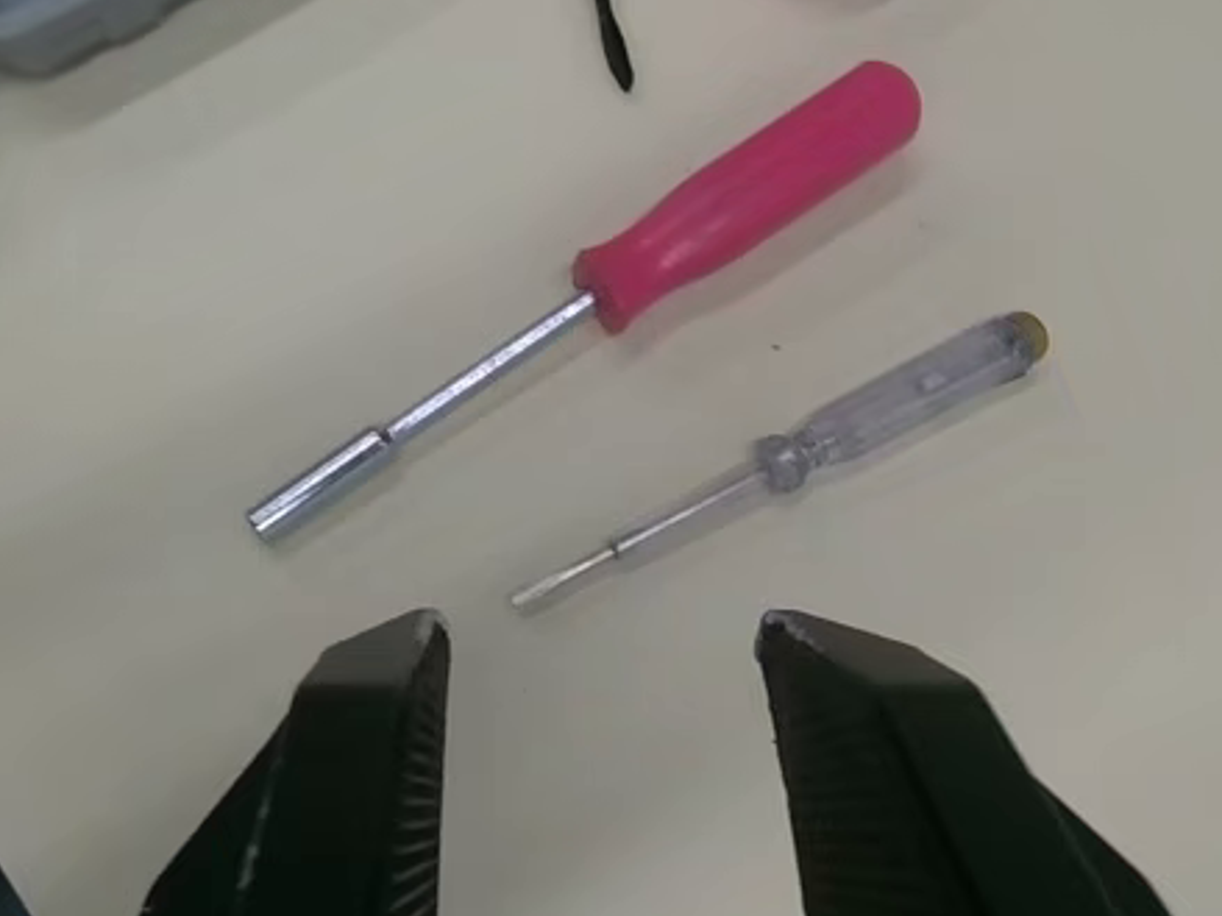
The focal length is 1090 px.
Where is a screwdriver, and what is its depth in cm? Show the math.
Location: (853, 121)
Edge pixels: (252, 523), (914, 86)
Apparent span = √((914 - 252)² + (523 - 86)²) = 793 px
True span ≈ 17.6 cm
Depth = focal length · true span / apparent span = 1090 · 17.6 / 793 = 24.2 cm
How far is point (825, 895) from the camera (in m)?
0.085
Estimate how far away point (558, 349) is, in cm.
24.5
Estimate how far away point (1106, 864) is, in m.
0.064
